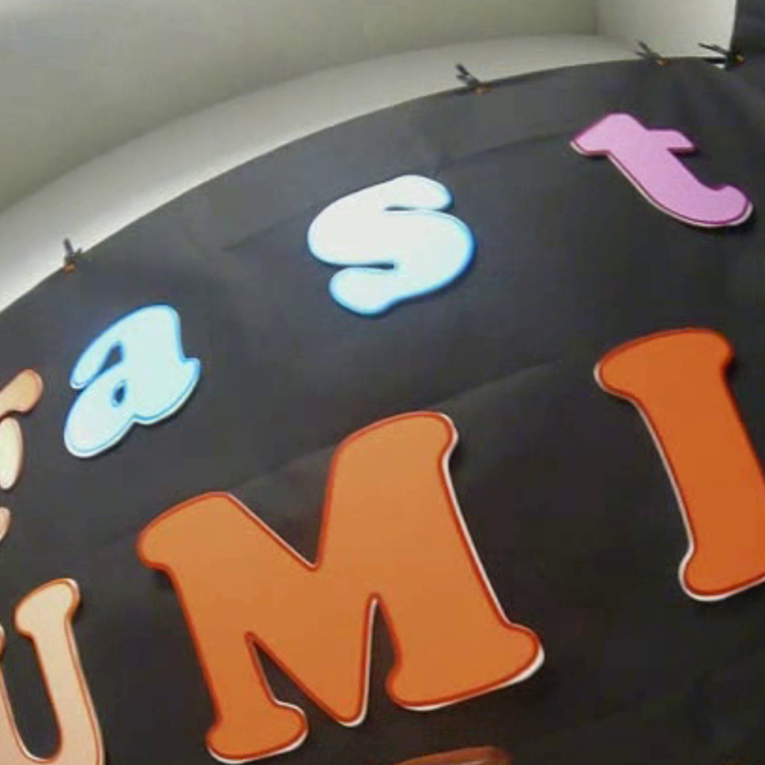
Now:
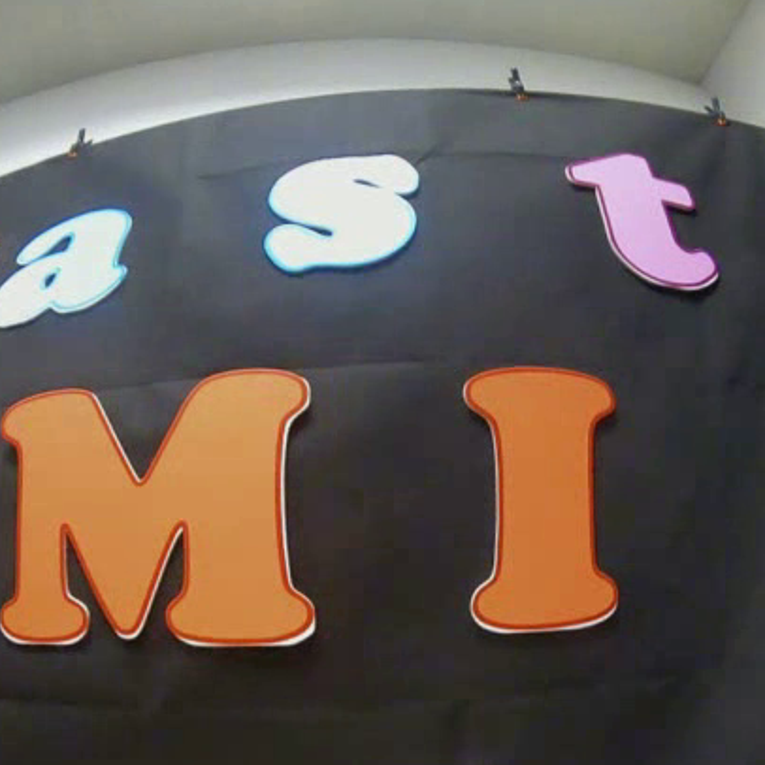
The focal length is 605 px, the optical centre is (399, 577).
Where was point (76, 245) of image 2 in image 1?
[130, 353]
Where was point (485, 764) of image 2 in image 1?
[738, 731]
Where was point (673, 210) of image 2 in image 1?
[680, 154]
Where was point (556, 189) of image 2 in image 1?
[573, 164]
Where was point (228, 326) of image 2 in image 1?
[335, 386]
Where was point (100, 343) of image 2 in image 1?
[208, 442]
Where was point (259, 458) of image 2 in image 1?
[428, 505]
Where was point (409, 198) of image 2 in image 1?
[450, 211]
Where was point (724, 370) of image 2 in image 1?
out of view
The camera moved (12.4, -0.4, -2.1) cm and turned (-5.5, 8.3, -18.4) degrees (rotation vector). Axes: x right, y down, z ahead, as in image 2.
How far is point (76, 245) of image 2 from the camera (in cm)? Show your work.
In image 1: (130, 353)
Lens distortion: too large to triangulate
Depth ≈ 62.3 cm
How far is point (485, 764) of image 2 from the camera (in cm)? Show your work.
In image 1: (738, 731)
Lens distortion: too large to triangulate
Depth ≈ 59.5 cm
